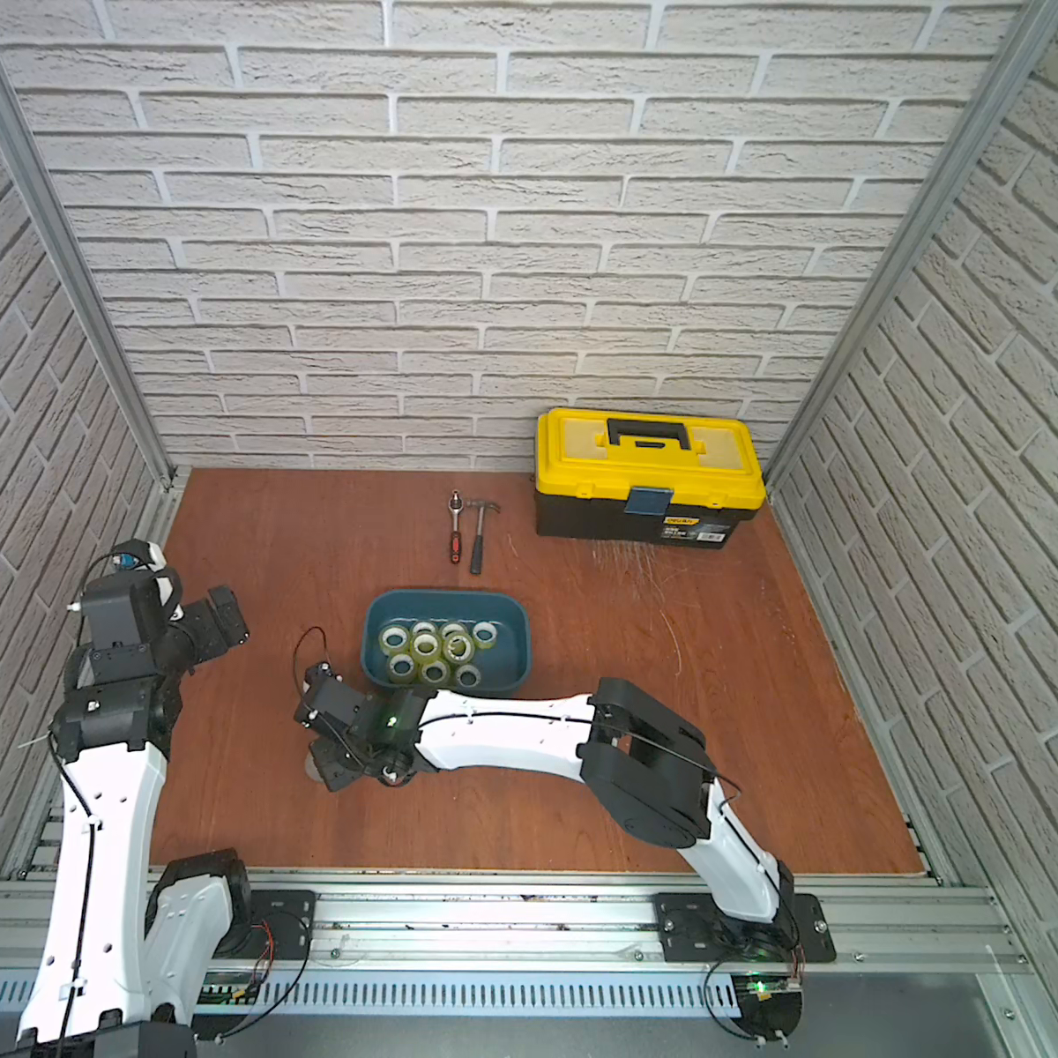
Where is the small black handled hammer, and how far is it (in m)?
(483, 505), 1.173 m
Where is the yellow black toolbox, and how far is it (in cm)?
(685, 480), 100.4 cm
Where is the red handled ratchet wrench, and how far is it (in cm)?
(456, 501), 116.7 cm
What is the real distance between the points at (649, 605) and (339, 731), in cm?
59.7
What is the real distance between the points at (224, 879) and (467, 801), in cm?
32.7
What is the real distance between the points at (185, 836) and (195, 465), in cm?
70.1
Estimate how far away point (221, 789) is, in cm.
86.1
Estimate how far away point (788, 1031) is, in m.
0.70
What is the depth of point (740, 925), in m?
0.66
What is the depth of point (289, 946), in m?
0.74
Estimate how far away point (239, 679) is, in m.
0.96
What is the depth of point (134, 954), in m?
0.42
